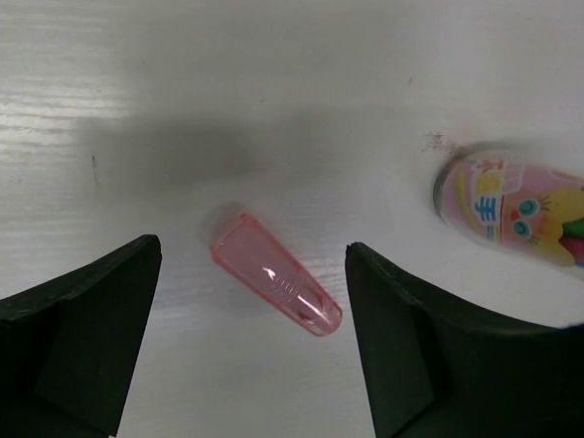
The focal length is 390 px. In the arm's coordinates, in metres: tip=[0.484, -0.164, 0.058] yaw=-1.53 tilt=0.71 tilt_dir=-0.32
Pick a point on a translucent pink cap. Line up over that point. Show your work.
Translucent pink cap: pixel (244, 248)
Where the gripper would land: (233, 225)
Offset right in the image ~ 0.005 m
Offset up in the image ~ -0.010 m
Image right, in the arm's axes = (cos(yaw), sin(yaw)) = (cos(-1.53), sin(-1.53)) = (0.041, -0.999)
Image up, in the arm's axes = (-sin(yaw), cos(yaw)) = (0.999, 0.041)
Move = offset right * image right + offset up * image up = 0.005 * (0.041, -0.999) + (-0.010) * (0.999, 0.041) = (-0.010, -0.005) m
New position = tip + move = (0.484, -0.164) + (-0.010, -0.005) = (0.474, -0.169) m
Distance to move = sqrt((-0.010)**2 + (-0.005)**2) = 0.011 m
Already lined up (within 0.02 m)? 0.011 < 0.02, so yes
